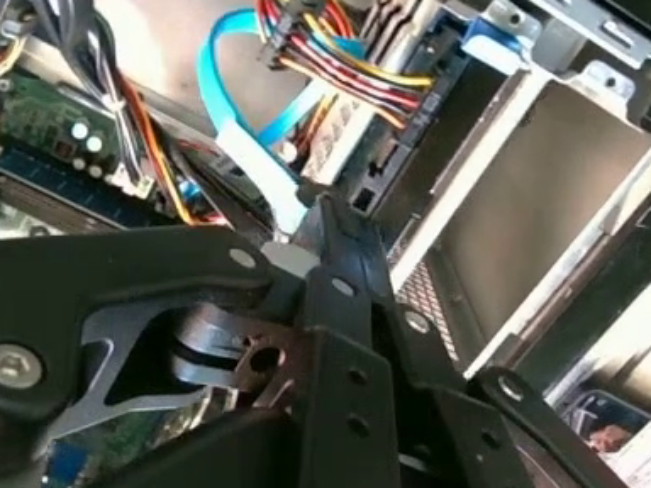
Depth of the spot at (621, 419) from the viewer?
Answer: 44.8cm
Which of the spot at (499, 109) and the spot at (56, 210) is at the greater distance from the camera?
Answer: the spot at (56, 210)
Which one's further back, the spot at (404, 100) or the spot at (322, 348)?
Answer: the spot at (404, 100)
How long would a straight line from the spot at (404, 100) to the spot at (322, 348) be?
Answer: 12.4cm
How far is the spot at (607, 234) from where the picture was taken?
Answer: 21.6cm
